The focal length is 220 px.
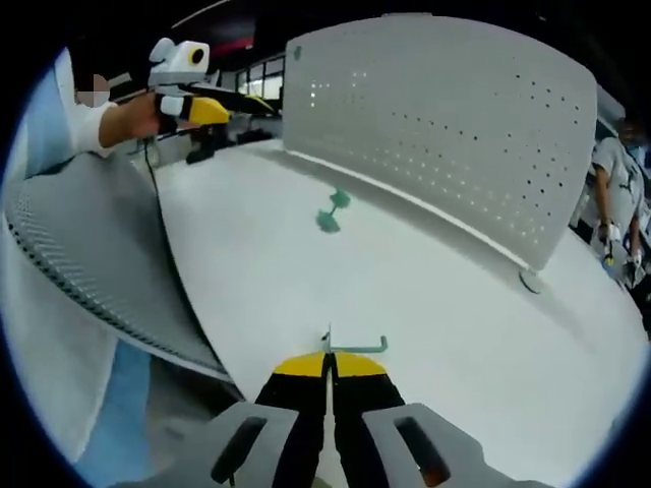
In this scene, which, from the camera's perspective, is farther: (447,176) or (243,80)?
(243,80)

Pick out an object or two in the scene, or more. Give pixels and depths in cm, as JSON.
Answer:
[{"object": "white perforated mounting plate", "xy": [448, 122], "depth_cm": 25.7}, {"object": "white worktop", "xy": [427, 285], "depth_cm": 20.7}, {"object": "green hook assembly", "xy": [366, 350], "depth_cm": 14.0}]

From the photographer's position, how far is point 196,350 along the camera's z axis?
0.419 ft

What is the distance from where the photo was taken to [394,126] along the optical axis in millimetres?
330

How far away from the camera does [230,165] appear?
1.604 ft

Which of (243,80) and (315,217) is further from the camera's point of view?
(243,80)

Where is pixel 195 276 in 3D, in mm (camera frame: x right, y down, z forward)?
(-137, 25, 190)

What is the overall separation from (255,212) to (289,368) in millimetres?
252

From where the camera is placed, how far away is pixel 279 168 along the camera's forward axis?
466 mm

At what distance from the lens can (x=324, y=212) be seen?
0.957 ft

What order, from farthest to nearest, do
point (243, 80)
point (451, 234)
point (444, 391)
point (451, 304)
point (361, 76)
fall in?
1. point (243, 80)
2. point (361, 76)
3. point (451, 234)
4. point (451, 304)
5. point (444, 391)

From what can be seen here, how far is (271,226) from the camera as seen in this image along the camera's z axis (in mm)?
270

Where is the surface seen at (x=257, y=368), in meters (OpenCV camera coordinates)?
(-0.050, 0.082, 0.129)

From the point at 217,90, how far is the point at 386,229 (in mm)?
310

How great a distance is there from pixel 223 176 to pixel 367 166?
1.039ft

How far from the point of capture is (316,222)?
28.6 centimetres

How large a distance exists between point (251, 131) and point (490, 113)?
9.120 ft

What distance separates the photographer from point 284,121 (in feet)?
1.775
